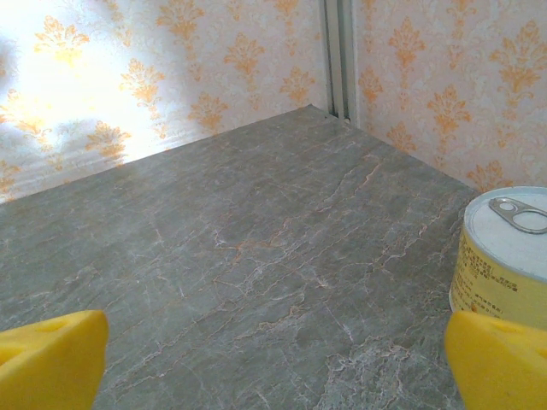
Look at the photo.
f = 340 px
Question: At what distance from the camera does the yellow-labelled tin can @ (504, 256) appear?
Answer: I'd estimate 15.4 centimetres.

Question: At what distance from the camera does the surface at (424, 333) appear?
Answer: I'd estimate 19.4 centimetres.

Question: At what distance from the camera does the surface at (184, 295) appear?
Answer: I'd estimate 25.0 centimetres.

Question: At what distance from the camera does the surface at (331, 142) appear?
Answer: I'd estimate 41.9 centimetres.

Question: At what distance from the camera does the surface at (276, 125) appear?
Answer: I'd estimate 49.1 centimetres.

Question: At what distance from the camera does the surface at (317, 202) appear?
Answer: I'd estimate 31.9 centimetres.

